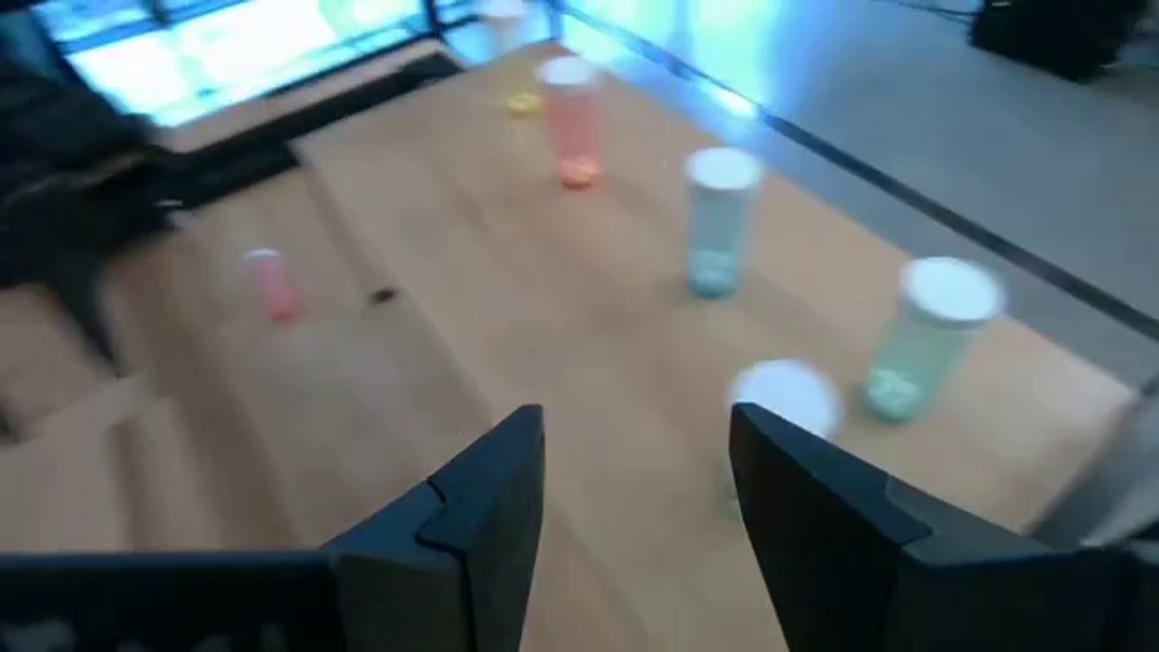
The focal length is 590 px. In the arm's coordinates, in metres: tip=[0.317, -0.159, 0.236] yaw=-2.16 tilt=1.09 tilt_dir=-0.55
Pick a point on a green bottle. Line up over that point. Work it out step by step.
Green bottle: pixel (924, 345)
Spot straight below the gripper: (651, 596)
Offset right in the image ~ 0.088 m
Offset up in the image ~ 0.055 m
Image right, in the arm's axes = (cos(yaw), sin(yaw)) = (cos(-2.16), sin(-2.16)) = (-0.556, -0.831)
Image up, in the arm's axes = (-sin(yaw), cos(yaw)) = (0.831, -0.556)
Move = offset right * image right + offset up * image up = 0.088 * (-0.556, -0.831) + 0.055 * (0.831, -0.556) = (-0.003, -0.104) m
Target = tip + move = (0.317, -0.159) + (-0.003, -0.104) = (0.314, -0.263) m
Distance to move = sqrt((-0.003)**2 + (-0.104)**2) = 0.104 m
Lined up to begin with (within 0.02 m)? 0.104 >= 0.02, so no
